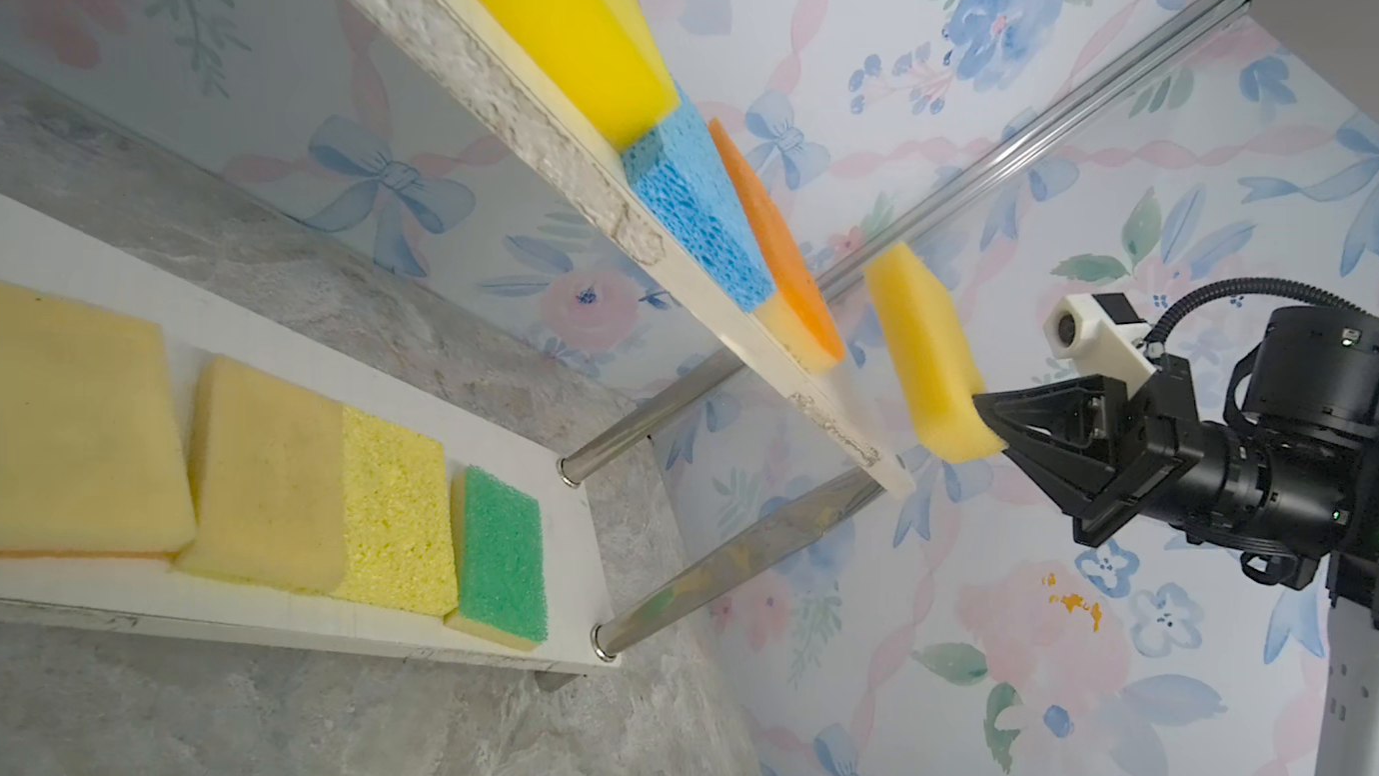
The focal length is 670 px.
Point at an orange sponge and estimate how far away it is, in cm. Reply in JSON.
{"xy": [796, 317], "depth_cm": 30.2}
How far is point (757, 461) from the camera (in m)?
1.001
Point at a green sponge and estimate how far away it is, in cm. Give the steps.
Pixel: (497, 513)
Edges: (495, 642), (502, 482)
Apparent span = sqrt((502 - 495)^2 + (642 - 482)^2) = 160 px
Physical span ≈ 11.5 cm
Depth = focal length * physical span / apparent span = 670 * 11.5 / 160 = 48.2 cm
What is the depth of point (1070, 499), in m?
0.381
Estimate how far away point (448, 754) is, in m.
0.461
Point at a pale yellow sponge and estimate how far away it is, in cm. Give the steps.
Pixel: (922, 330)
Edges: (894, 247), (969, 460)
Apparent span = sqrt((969 - 894)^2 + (460 - 247)^2) = 226 px
Physical span ≈ 12.2 cm
Depth = focal length * physical span / apparent span = 670 * 12.2 / 226 = 36.2 cm
